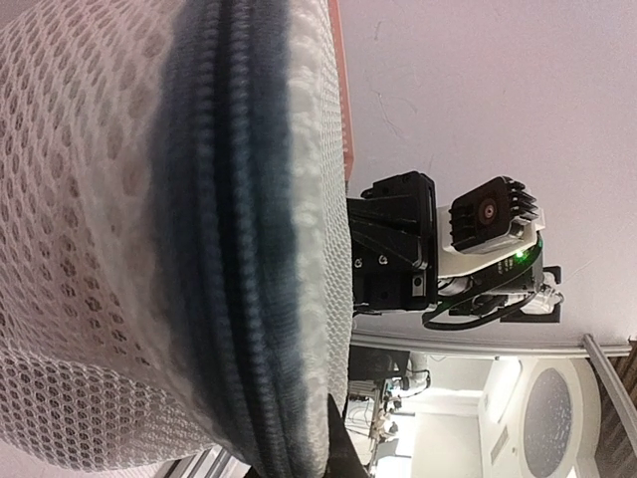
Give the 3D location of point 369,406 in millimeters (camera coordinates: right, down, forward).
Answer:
(550, 1599, 2846)

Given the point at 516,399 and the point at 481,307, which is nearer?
the point at 481,307

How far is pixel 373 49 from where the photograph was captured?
2.060 feet

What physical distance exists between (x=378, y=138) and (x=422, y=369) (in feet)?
5.80

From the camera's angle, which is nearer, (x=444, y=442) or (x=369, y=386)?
(x=369, y=386)

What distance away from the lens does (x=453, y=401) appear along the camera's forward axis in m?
4.19

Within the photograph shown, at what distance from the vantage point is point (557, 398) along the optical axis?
2.27m

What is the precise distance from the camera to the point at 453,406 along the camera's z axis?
165.87 inches

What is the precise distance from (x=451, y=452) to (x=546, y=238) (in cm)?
464.3

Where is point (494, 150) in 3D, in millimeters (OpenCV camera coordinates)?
(393, -177, 640)

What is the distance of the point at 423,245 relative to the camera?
0.22 metres

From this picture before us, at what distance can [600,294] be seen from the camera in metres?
0.66

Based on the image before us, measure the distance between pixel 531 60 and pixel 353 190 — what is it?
50.0 cm

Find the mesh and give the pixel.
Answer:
(91, 250)

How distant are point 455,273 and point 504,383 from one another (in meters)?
4.71

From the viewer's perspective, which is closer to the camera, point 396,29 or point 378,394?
point 396,29

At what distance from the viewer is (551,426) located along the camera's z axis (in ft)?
7.36

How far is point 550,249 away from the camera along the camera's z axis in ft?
2.20
